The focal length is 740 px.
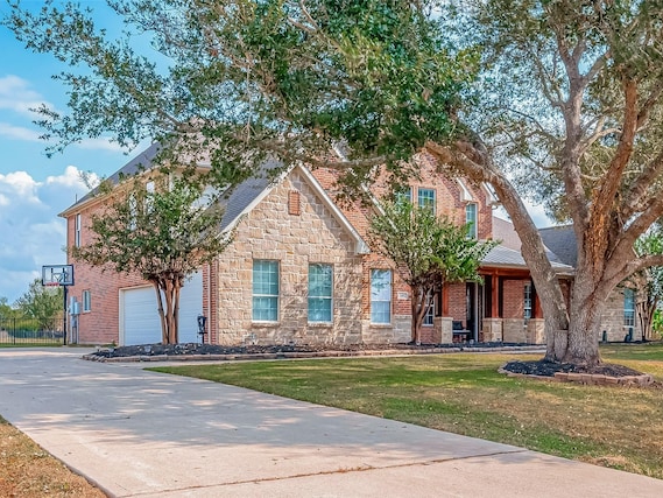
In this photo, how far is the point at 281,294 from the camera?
21.9 metres

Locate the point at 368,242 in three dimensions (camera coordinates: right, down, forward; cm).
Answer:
(119, -22, 2361)

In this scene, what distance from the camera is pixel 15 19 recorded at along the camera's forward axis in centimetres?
1157

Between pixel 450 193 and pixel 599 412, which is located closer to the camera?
pixel 599 412

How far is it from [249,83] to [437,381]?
223 inches

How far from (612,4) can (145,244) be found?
12.2 m

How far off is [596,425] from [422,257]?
1301 cm

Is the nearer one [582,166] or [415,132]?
[415,132]

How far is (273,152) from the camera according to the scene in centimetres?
1234

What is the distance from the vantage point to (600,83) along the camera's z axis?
40.7ft

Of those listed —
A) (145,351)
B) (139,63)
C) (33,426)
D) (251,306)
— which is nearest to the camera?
(33,426)

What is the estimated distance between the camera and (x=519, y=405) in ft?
32.0

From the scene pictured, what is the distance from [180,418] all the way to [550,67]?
11.1 meters

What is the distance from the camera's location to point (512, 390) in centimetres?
1128

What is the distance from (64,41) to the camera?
458 inches

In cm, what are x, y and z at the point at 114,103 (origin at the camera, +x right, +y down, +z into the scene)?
(-344, -231, 1172)

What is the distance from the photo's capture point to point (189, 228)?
18575mm

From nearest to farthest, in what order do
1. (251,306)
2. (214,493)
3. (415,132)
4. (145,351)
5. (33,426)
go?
(214,493) < (33,426) < (415,132) < (145,351) < (251,306)

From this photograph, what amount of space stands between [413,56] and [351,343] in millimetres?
14273

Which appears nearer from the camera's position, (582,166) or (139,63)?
(139,63)

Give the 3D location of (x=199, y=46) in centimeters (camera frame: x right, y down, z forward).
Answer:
(-210, -324, 1180)

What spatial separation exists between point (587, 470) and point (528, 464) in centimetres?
48

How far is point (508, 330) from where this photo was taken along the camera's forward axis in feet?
90.9
